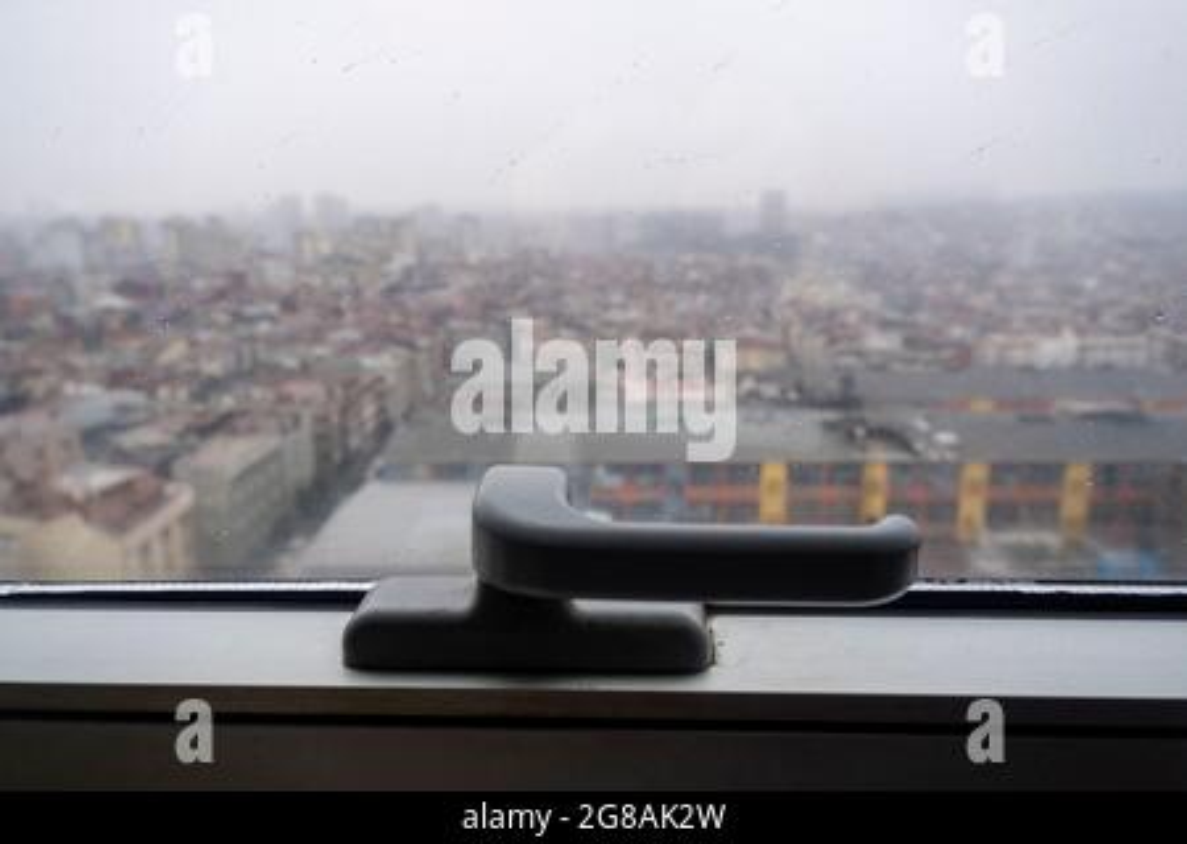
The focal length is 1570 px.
[INFO] depth reading for the window handle lever: 41 cm.
[INFO] the window handle base plate or the window handle lever larger: The window handle lever.
[INFO] the window handle base plate depth estimate: 43 cm.
[INFO] line length the window handle lever at (608, 584) to the window handle base plate at (520, 631): 3 cm.
